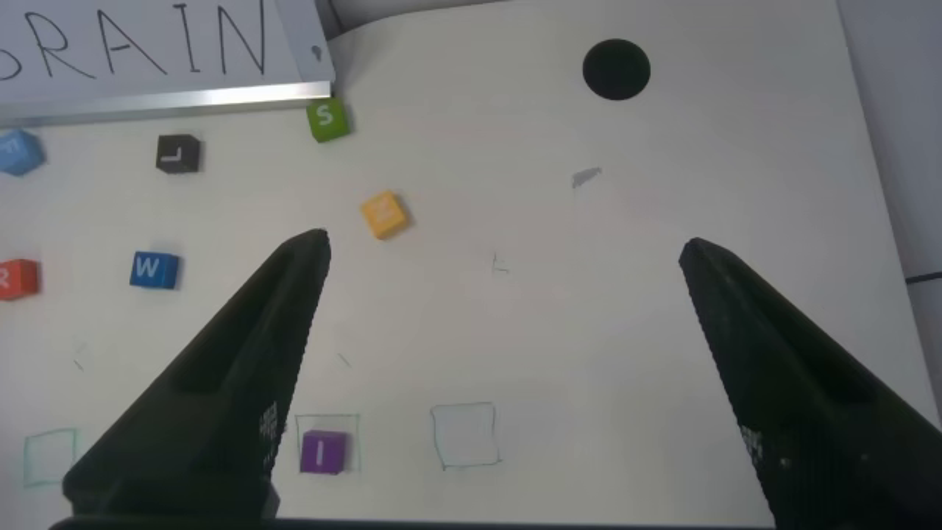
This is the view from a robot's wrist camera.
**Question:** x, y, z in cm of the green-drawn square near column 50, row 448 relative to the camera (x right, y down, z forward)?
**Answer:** (-34.6, 14.8, 39.3)

